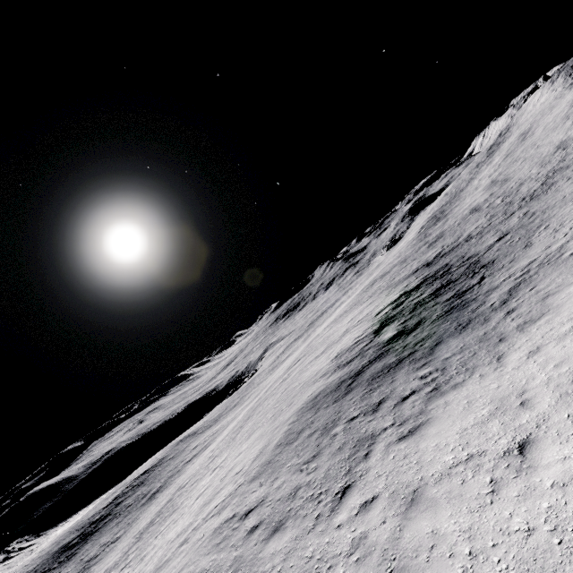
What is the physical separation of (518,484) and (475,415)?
243 centimetres

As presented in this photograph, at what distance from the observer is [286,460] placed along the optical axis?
1112cm

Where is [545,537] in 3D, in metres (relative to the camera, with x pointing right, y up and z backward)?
(3.19, -3.09, -3.52)

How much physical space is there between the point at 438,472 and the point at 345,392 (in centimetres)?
799

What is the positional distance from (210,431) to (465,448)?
5583 centimetres

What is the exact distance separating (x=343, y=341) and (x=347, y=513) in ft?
57.6

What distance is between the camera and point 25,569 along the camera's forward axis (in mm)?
47219

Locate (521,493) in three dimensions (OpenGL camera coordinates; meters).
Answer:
(3.49, -3.08, -4.26)

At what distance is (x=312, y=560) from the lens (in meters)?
5.73

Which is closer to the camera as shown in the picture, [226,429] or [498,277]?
[498,277]

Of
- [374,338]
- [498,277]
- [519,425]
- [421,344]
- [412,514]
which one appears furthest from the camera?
[374,338]

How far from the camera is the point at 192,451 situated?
1909 inches

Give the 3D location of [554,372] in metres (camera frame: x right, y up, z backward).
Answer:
(5.86, -1.89, -6.26)

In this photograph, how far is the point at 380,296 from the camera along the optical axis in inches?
1267

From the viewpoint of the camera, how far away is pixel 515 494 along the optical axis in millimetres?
4309

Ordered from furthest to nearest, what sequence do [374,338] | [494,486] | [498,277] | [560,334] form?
[374,338], [498,277], [560,334], [494,486]

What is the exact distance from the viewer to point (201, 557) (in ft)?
28.7

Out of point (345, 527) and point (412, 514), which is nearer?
point (412, 514)

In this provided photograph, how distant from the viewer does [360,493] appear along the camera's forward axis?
22.0 ft

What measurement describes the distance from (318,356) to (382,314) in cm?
690

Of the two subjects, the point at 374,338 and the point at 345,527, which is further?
the point at 374,338

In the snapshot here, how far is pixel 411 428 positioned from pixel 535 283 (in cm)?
904

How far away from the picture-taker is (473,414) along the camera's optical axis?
6797 millimetres
